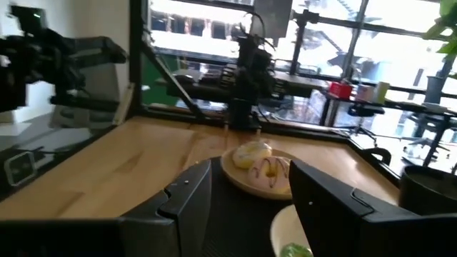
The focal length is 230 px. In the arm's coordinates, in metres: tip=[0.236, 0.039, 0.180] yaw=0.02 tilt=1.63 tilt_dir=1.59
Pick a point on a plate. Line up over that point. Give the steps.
Plate: pixel (235, 173)
Spot straight below the gripper: below the picture
Offset right in the picture ≈ 0.018 m
Offset up in the picture ≈ 0.319 m
Picture right, in the arm's axes = (cos(yaw), sin(yaw)) = (cos(0.02), sin(0.02)) = (1.000, 0.020)
Picture up, in the arm's axes = (-sin(yaw), cos(yaw)) = (-0.020, 1.000)
Move = offset right × picture right + offset up × picture up = 0.018 × (1.000, 0.020) + 0.319 × (-0.020, 1.000) = (0.012, 0.319) m
New position = tip + move = (0.236, 0.039) + (0.012, 0.319) = (0.248, 0.358) m
Length of the move = √(0.012² + 0.319²) = 0.319 m
Lined up to begin with (within 0.02 m)? 0.319 ≥ 0.02, so no
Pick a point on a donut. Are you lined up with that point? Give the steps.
Donut: pixel (254, 150)
Spot straight below the gripper: below the picture
Offset right in the picture ≈ 0.055 m
Offset up in the picture ≈ 0.367 m
Picture right, in the arm's axes = (cos(yaw), sin(yaw)) = (cos(0.02), sin(0.02)) = (1.000, 0.020)
Picture up, in the arm's axes = (-sin(yaw), cos(yaw)) = (-0.020, 1.000)
Move = offset right × picture right + offset up × picture up = 0.055 × (1.000, 0.020) + 0.367 × (-0.020, 1.000) = (0.048, 0.368) m
New position = tip + move = (0.236, 0.039) + (0.048, 0.368) = (0.284, 0.407) m
Length of the move = √(0.048² + 0.368²) = 0.371 m
Lined up (within 0.02 m)? 0.371 ≥ 0.02, so no
